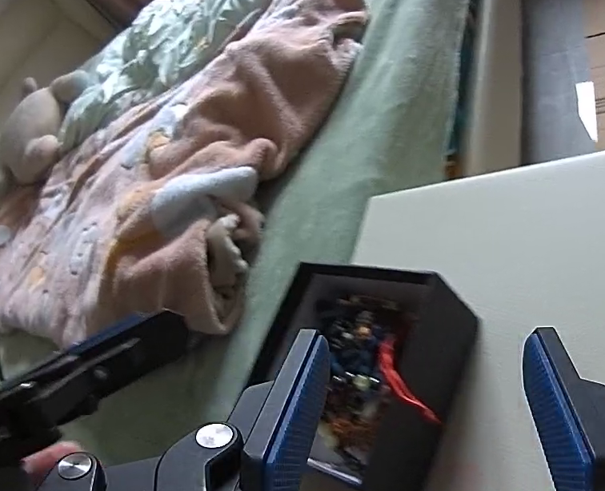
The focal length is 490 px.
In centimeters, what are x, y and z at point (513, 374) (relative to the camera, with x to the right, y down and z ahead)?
(11.0, 7.1, 24.1)

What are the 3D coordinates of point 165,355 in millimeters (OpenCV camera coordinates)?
(-51, 39, 171)

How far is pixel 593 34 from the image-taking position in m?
0.92

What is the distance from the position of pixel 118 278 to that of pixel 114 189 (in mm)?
244

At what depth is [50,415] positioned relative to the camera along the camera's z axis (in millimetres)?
132

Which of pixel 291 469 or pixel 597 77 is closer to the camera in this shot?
pixel 291 469

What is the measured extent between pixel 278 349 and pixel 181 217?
0.690 feet

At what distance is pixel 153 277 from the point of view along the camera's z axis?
0.42m

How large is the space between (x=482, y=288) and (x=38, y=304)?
664 millimetres

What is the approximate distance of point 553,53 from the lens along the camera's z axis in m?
0.98

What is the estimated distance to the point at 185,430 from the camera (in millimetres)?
404

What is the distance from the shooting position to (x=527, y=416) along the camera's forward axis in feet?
0.73

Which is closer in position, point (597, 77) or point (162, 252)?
point (162, 252)

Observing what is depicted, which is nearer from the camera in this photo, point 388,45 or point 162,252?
point 162,252

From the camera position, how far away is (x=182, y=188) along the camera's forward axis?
45.7 centimetres

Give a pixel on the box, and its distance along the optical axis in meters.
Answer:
(438, 371), 0.243 meters

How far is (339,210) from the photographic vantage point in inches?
16.53

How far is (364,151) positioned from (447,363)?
25.0 centimetres
